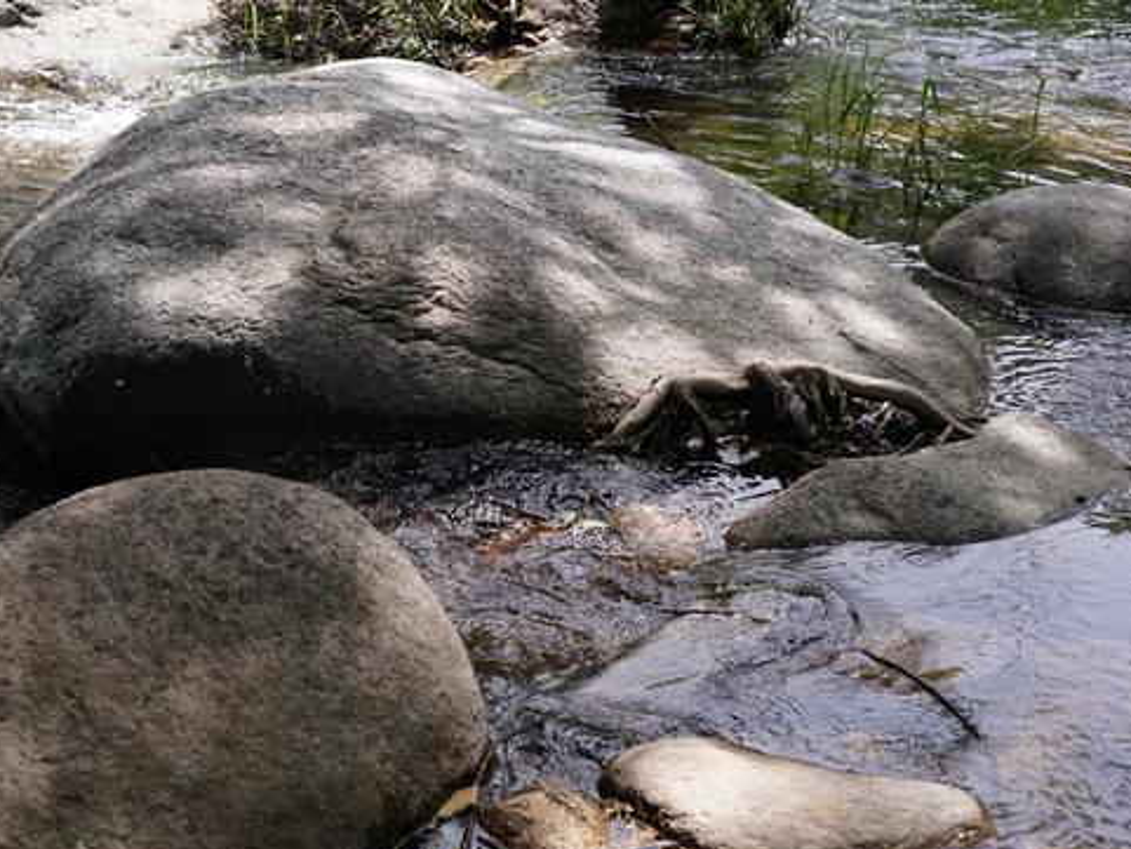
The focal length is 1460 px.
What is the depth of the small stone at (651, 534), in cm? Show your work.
Edge pixels: (608, 519), (704, 550)
True span ~ 27.9 cm
Span in pixels = sqrt((704 - 608)**2 + (550 - 519)**2) = 101 px
Depth = focal length * true span / span in pixels = 1460 * 27.9 / 101 = 403.3 cm
